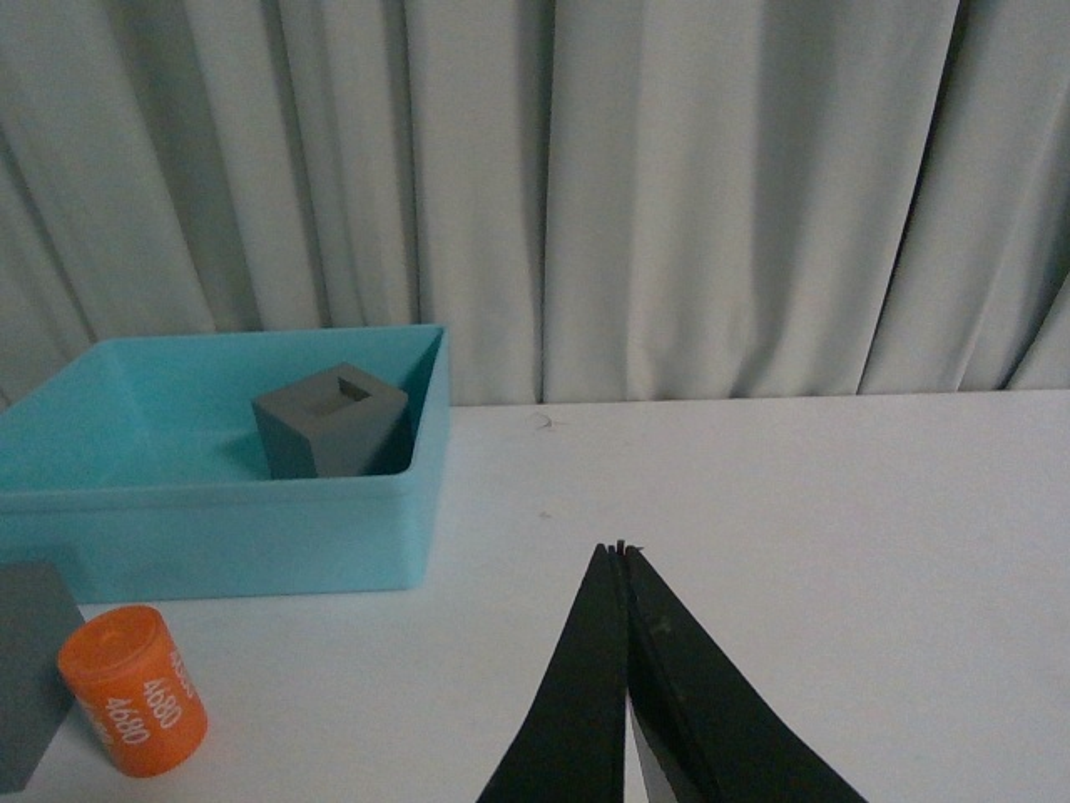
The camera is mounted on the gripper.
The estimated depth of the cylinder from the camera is 12.7 inches.
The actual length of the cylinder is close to 3.7 inches.
